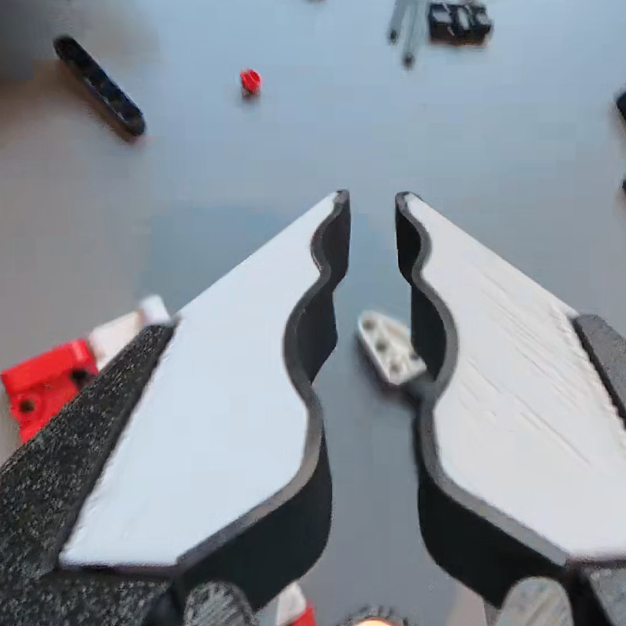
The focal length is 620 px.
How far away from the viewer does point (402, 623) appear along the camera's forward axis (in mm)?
180

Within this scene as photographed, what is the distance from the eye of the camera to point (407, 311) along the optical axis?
20.6cm

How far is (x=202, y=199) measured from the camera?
20.8cm

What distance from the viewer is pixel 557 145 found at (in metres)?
0.221

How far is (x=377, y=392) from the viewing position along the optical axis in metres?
0.200

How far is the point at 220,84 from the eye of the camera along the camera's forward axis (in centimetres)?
21.6

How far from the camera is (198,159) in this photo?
21.0cm

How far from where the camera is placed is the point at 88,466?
0.255 ft

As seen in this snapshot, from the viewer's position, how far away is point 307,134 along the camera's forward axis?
0.215m
